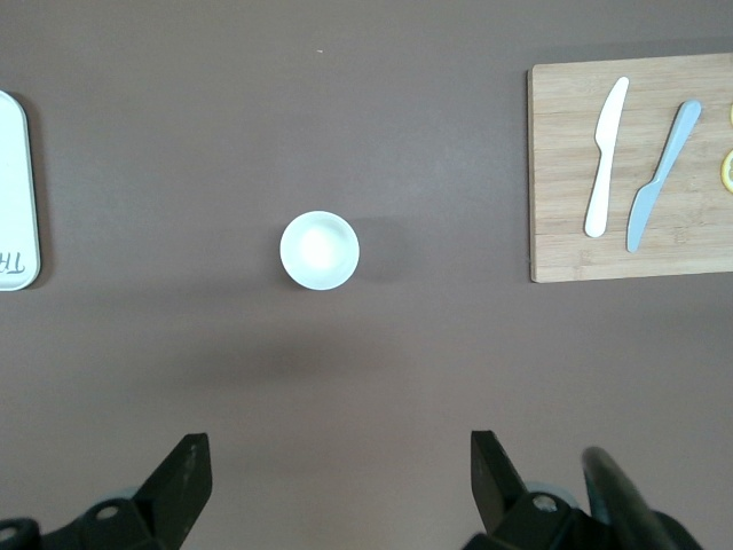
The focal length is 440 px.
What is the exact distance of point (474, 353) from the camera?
525 millimetres

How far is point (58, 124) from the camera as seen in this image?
19.10 inches

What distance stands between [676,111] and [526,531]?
546mm

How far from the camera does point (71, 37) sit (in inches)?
18.67

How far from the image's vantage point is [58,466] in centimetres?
53.3

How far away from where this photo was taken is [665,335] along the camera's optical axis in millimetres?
527

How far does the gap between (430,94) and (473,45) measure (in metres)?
0.071

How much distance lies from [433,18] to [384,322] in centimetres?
34.1

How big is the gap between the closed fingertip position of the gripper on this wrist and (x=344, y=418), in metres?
0.385

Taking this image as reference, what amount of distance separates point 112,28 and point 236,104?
0.153m

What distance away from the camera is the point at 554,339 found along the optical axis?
525mm

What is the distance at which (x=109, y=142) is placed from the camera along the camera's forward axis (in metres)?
0.488

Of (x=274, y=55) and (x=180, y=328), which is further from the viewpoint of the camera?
(x=180, y=328)

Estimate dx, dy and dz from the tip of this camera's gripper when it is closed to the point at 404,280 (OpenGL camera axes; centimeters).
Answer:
(5.2, 5.6, -34.9)

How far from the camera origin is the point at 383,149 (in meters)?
0.495

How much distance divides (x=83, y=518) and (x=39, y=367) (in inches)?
20.77

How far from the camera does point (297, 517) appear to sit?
0.546m

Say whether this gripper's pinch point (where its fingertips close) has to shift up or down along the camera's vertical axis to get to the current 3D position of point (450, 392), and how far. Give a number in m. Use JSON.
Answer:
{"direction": "down", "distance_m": 0.079}

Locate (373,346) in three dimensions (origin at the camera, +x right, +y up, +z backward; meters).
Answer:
(0.005, -0.082, -0.522)

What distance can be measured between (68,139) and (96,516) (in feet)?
1.691

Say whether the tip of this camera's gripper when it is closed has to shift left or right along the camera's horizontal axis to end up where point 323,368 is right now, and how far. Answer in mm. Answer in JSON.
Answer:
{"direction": "left", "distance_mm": 43}

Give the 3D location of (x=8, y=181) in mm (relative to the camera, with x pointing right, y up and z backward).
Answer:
(-401, 106, -489)

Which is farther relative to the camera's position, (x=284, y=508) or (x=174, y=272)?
(x=284, y=508)

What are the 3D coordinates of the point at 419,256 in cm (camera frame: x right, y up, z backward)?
(5.8, 2.4, -51.0)

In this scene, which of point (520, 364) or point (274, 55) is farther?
point (520, 364)
